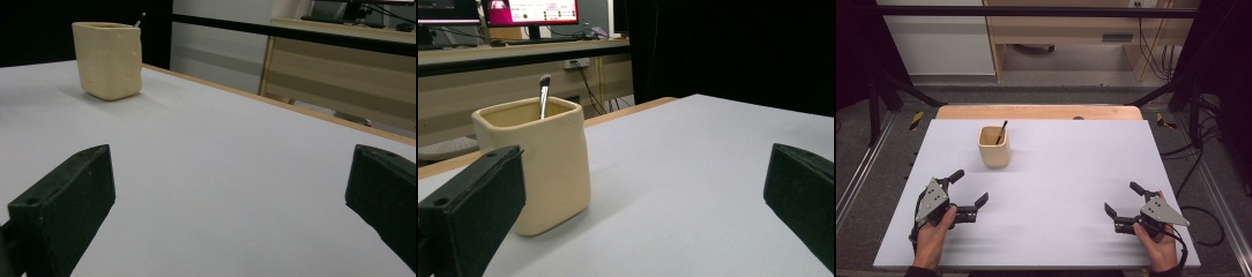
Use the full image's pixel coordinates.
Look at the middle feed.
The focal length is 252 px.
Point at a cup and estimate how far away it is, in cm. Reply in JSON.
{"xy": [537, 160], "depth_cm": 20.5}
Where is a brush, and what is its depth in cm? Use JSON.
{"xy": [544, 95], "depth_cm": 26.4}
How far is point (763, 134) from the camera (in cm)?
42.6
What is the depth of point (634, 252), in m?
0.211
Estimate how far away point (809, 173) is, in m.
0.071
